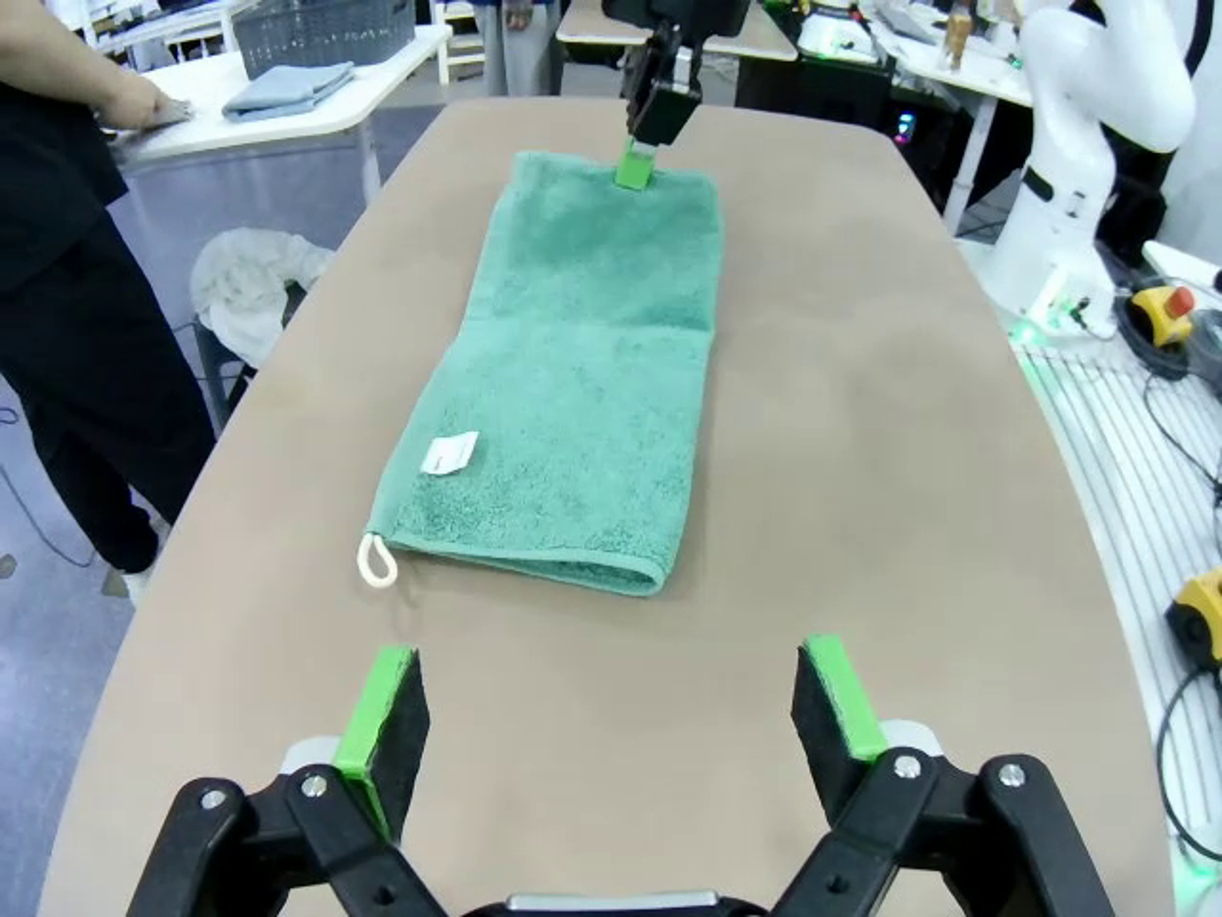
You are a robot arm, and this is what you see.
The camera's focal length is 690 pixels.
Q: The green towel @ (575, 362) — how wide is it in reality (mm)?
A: About 179 millimeters across.
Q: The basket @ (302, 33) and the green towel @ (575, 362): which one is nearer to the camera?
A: Closer: the green towel
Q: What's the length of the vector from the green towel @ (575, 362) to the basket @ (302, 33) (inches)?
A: My estimate is 39.3 inches.
